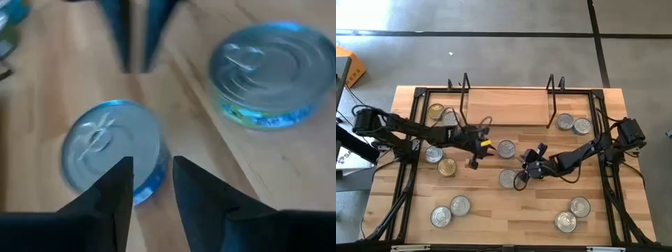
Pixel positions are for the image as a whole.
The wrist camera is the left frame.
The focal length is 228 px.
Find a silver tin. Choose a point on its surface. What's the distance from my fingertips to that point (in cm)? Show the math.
Where the fingertips would meet: at (156, 168), depth ~ 11.0 cm
Silver tin: at (113, 151), depth ~ 17.4 cm
Ahead = object depth - fingertip depth = 17.4 - 11.0 = 6.4 cm
Right of the fingertips ~ -2.7 cm
Down from the fingertips ~ -0.1 cm
Straight-line distance = sqrt(ahead**2 + right**2 + down**2) = sqrt(6.4**2 + (-2.7)**2 + (-0.1)**2) = 6.9 cm
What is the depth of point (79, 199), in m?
0.06
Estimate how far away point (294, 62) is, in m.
0.17
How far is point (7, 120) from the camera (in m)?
0.28
